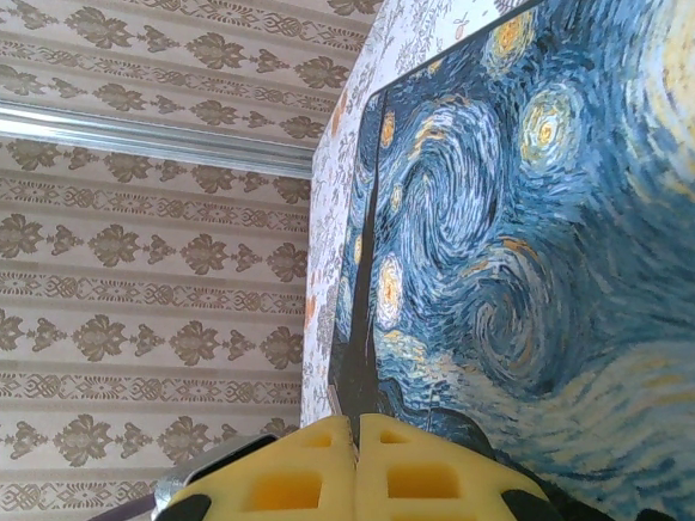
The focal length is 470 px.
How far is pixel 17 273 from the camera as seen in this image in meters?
0.68

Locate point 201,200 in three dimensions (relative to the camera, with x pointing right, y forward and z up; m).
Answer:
(-0.243, 0.778, 0.101)

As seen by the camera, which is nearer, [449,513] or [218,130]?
[449,513]

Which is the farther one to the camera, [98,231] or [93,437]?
[98,231]

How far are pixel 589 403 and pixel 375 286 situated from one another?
0.301ft

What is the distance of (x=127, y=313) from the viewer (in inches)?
27.75

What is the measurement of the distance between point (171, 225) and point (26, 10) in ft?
1.09

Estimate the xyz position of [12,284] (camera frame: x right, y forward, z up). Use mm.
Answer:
(-487, 673, -36)

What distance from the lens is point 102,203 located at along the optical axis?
0.73 metres

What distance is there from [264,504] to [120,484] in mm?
708

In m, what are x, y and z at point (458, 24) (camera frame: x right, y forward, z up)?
(0.068, 0.283, 0.144)

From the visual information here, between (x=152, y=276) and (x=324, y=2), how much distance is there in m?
0.47

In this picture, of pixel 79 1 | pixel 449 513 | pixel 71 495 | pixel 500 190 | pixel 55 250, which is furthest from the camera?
pixel 55 250

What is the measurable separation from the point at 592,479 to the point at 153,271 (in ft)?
2.45

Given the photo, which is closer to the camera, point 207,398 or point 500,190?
point 500,190

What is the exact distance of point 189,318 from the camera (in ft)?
2.38

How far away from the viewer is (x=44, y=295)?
68.1cm

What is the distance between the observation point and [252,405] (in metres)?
0.72

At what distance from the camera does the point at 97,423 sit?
65.8 centimetres

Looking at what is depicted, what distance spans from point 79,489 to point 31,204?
0.42 meters

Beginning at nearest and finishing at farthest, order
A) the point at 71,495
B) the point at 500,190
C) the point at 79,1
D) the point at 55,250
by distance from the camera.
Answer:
the point at 500,190 < the point at 79,1 < the point at 71,495 < the point at 55,250

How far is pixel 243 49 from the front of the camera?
1.916ft

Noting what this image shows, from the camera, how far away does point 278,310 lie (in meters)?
0.77
